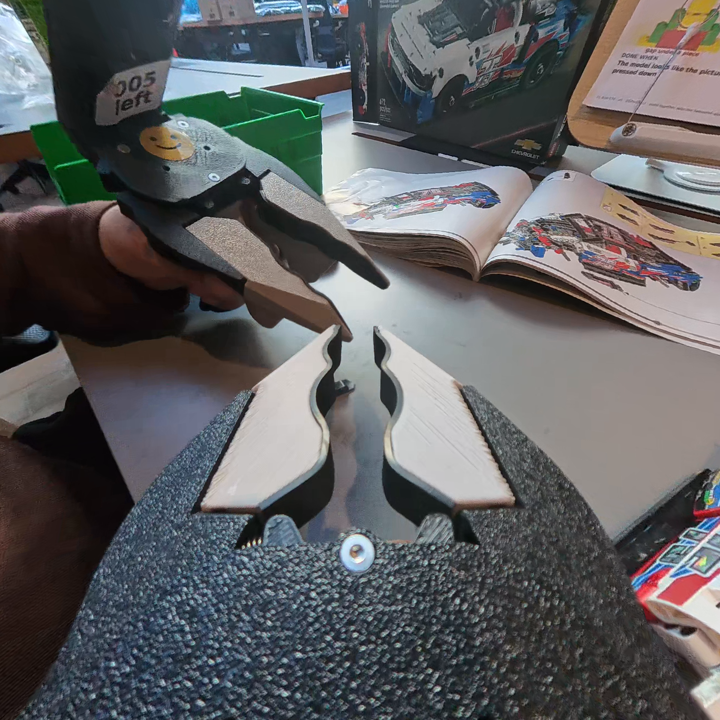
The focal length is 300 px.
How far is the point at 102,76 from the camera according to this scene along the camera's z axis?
0.423 feet

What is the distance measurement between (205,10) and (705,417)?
385.3cm

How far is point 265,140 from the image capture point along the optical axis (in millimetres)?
338

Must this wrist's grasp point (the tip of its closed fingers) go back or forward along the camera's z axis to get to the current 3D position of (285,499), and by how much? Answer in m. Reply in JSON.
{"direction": "back", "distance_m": 0.088}

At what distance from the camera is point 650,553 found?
14.0 centimetres

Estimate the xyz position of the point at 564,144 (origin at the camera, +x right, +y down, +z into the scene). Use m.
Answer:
(0.322, -0.339, 0.476)

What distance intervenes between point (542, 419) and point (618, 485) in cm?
4.9

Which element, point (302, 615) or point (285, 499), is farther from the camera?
point (285, 499)

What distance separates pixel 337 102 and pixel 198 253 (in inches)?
34.46

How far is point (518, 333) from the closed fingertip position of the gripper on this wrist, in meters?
0.159

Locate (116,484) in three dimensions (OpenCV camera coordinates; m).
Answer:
(-0.203, 0.104, 0.251)

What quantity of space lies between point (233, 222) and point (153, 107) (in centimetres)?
7.7

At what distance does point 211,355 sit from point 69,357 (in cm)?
12.2

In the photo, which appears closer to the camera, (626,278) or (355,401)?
(355,401)

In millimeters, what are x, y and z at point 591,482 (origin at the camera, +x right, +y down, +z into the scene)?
(130, 69, 170)

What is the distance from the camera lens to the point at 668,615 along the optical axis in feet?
0.354

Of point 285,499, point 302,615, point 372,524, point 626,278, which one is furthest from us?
point 626,278

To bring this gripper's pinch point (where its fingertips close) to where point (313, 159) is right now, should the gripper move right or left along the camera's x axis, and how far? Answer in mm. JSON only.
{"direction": "left", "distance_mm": 60}

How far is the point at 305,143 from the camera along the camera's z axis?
371 millimetres

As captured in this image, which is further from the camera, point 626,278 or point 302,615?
point 626,278

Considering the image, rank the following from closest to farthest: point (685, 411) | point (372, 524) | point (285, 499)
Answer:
1. point (285, 499)
2. point (372, 524)
3. point (685, 411)

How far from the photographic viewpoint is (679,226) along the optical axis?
33.3cm

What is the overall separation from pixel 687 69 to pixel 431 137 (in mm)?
368

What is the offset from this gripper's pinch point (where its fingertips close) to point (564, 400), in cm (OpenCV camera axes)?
(13.9, 4.1, 5.2)

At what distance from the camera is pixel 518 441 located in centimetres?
7.8

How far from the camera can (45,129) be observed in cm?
35.3

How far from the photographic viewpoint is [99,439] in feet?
1.022
